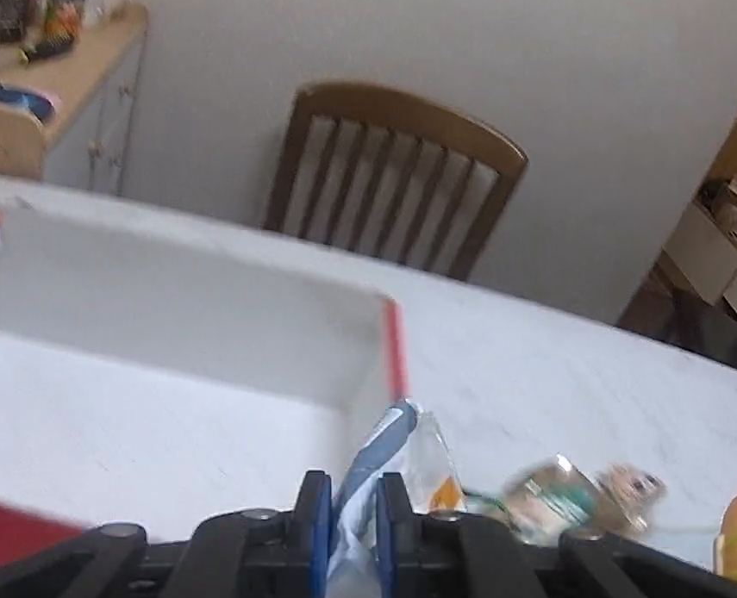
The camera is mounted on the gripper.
the surface at (59,146) or the surface at (256,276) in front:
surface at (256,276)
camera range gap the surface at (696,176) over the surface at (161,445) (centimetres):
99
closer one (the surface at (247,438), the surface at (671,264)):
surface at (247,438)
the surface at (671,264) to the surface at (256,276) straight line (centimetres):
309
the surface at (645,239) z distance from camera (centimetres):
148
